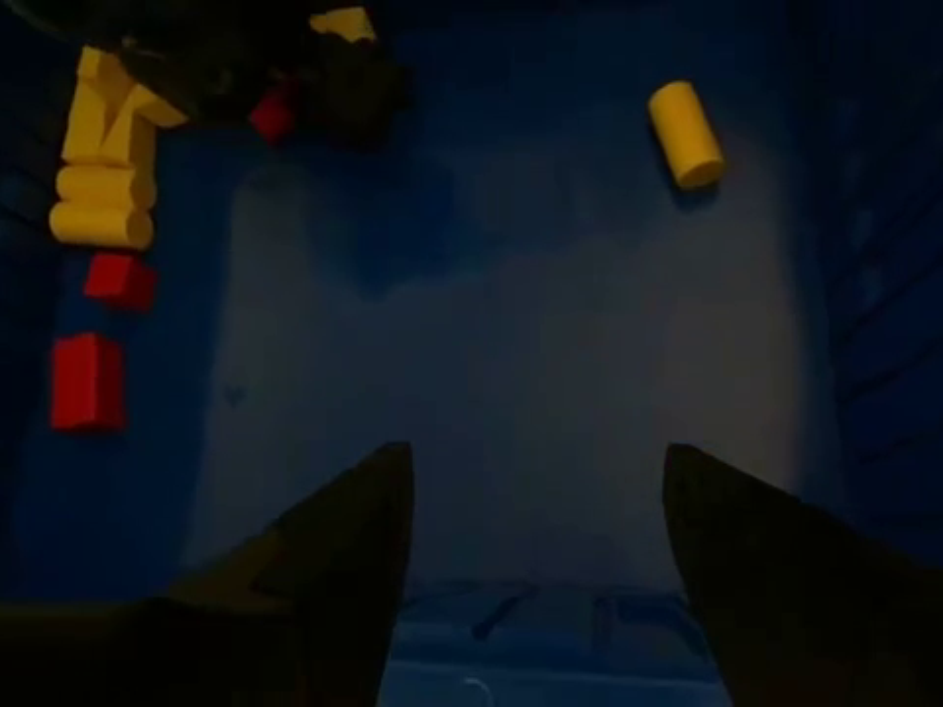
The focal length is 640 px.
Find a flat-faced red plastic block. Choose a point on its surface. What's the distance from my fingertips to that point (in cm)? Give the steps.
Where the fingertips would meet: at (546, 470), depth ~ 11.0 cm
Flat-faced red plastic block: at (87, 372), depth ~ 40.2 cm
Ahead = object depth - fingertip depth = 40.2 - 11.0 = 29.2 cm
Right of the fingertips ~ -26.5 cm
Down from the fingertips ~ -1.1 cm
Straight-line distance = sqrt(ahead**2 + right**2 + down**2) = sqrt(29.2**2 + (-26.5)**2 + (-1.1)**2) = 39.4 cm
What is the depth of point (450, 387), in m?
0.39
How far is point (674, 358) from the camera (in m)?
0.37
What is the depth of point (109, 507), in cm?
40.6
